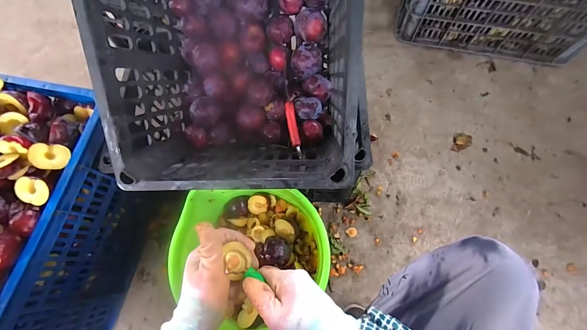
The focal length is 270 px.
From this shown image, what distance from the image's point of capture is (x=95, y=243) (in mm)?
566

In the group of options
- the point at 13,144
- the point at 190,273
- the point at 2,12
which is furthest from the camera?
the point at 2,12

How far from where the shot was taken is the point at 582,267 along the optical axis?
64.2 centimetres

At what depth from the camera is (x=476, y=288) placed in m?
0.317

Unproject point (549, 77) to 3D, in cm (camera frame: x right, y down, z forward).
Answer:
(76.3, -26.1, 80.2)

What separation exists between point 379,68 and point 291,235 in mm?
636

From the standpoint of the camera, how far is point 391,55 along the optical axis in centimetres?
85.7

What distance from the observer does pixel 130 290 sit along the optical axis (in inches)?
27.11

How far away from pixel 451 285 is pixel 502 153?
602 mm

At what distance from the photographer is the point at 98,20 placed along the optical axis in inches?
13.28

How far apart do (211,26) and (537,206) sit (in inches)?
35.16

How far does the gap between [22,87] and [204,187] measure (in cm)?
46.5

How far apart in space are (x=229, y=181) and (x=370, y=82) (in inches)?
25.77

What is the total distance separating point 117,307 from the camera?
67.6cm

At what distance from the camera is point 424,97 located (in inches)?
32.03

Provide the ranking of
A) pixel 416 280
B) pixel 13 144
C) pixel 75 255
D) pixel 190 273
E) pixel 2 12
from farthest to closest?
pixel 2 12
pixel 75 255
pixel 13 144
pixel 416 280
pixel 190 273

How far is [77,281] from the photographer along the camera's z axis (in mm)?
544

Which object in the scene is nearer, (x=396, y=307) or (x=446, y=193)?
(x=396, y=307)

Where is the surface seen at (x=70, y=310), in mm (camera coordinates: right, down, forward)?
(-446, 291, 539)

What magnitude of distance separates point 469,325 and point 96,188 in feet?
2.136

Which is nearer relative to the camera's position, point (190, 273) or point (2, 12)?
point (190, 273)

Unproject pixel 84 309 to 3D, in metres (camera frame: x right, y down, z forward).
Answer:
(-0.448, 0.310, 0.579)

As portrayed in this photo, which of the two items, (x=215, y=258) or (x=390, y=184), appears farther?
(x=390, y=184)
